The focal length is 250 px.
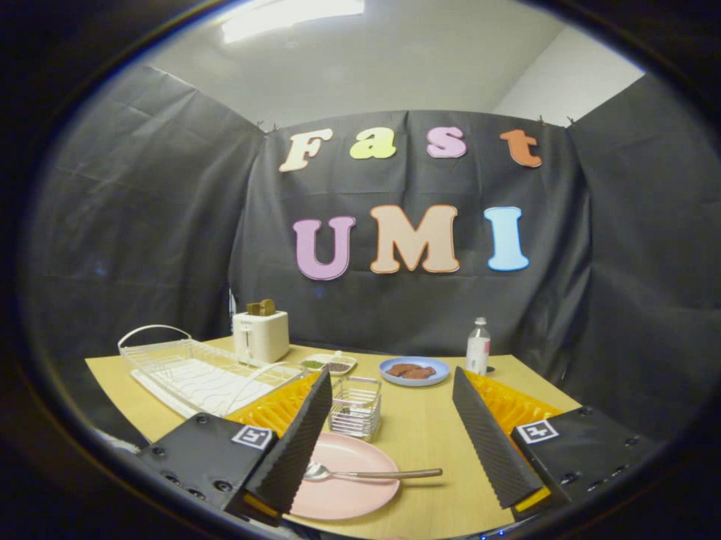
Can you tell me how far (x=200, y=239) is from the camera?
93.4 cm

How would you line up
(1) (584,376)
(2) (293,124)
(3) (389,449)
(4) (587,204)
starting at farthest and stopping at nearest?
(2) (293,124) > (4) (587,204) > (1) (584,376) > (3) (389,449)

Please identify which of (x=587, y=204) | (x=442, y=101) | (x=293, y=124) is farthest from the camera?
(x=293, y=124)

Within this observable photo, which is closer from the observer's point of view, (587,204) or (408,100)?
(587,204)

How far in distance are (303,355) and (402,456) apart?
0.585 metres

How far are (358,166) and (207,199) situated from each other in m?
0.738

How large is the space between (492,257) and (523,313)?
28.1 centimetres

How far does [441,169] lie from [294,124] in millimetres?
973

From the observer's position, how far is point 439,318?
90.2 cm

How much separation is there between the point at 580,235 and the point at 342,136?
1265 mm

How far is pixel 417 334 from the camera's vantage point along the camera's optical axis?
36.41 inches

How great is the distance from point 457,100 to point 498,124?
34.9 cm

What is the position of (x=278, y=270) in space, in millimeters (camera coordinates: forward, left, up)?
(1095, 382, 1)

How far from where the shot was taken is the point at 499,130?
0.883 m

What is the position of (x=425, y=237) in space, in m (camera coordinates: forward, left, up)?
(0.952, -0.257, 0.152)

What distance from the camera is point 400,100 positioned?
43.22 inches

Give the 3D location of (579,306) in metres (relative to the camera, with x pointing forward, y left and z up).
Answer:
(0.668, -0.847, -0.157)

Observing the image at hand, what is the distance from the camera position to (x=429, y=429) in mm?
334

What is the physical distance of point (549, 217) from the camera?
2.488ft

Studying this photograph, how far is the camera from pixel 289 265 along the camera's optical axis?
3.591 ft

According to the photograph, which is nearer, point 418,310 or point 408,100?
point 418,310

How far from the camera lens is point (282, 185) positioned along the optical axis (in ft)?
3.791

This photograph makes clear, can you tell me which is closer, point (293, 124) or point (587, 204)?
point (587, 204)
